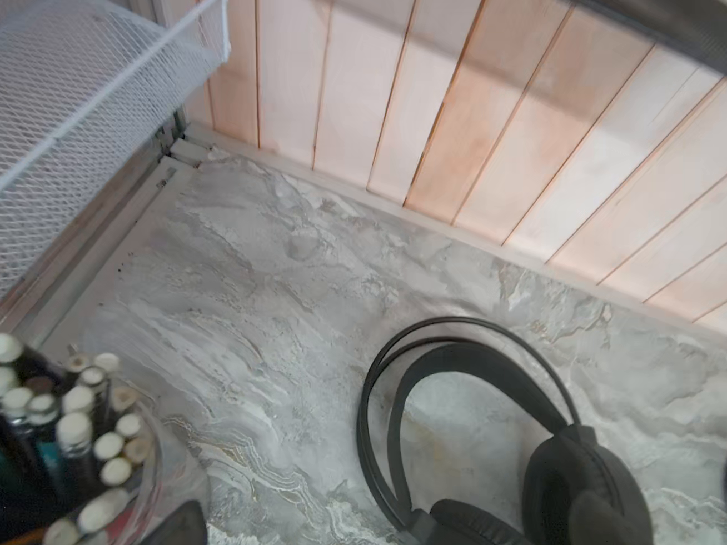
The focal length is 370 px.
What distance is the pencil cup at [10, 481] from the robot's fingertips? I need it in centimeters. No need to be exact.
15 centimeters
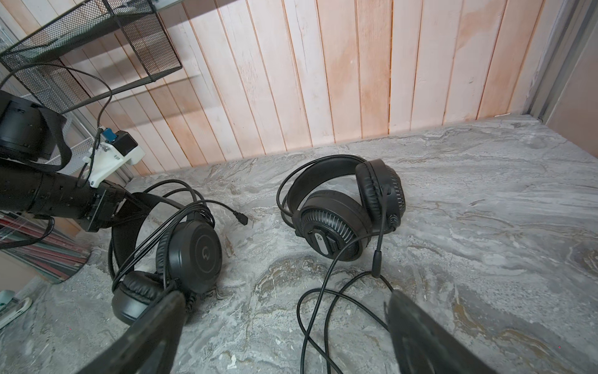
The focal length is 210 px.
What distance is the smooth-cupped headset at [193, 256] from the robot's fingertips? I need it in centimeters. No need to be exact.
23 centimeters
